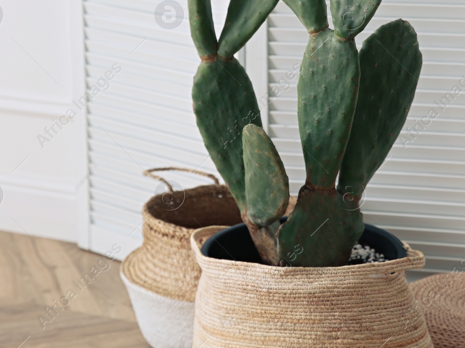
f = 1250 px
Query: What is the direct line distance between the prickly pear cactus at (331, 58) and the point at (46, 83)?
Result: about 1.12m
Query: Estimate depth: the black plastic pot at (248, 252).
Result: about 2.02m
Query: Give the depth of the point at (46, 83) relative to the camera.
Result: about 2.73m
